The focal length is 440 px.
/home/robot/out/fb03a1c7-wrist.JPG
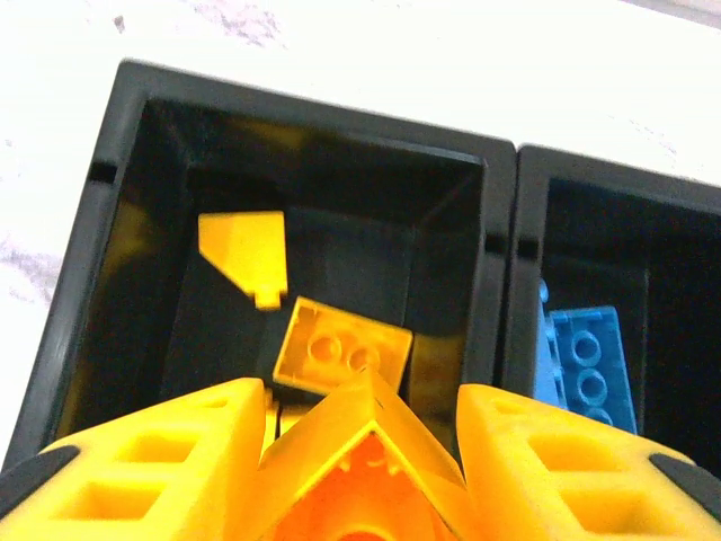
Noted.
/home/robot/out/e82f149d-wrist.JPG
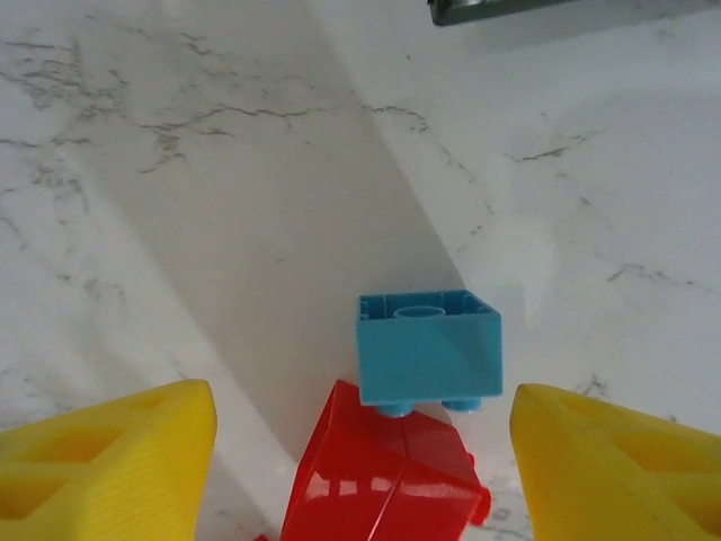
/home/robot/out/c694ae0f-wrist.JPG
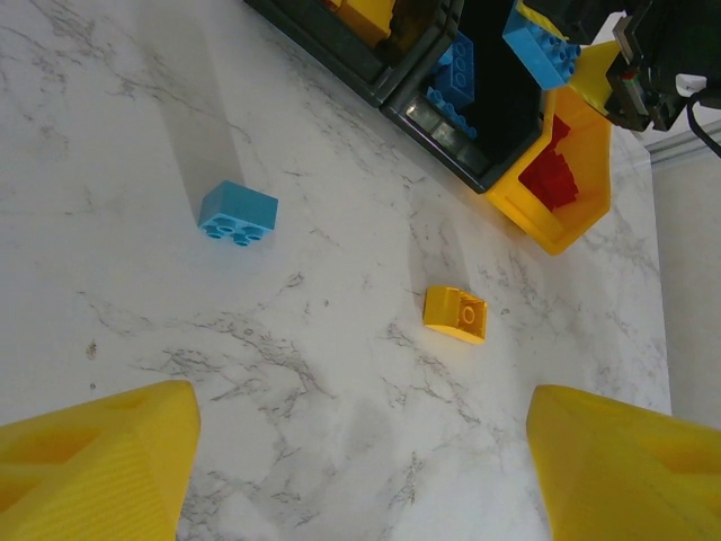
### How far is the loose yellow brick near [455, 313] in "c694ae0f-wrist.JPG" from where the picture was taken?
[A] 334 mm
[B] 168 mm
A

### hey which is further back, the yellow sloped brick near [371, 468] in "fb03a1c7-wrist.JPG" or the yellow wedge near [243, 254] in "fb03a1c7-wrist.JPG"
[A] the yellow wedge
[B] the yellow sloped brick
A

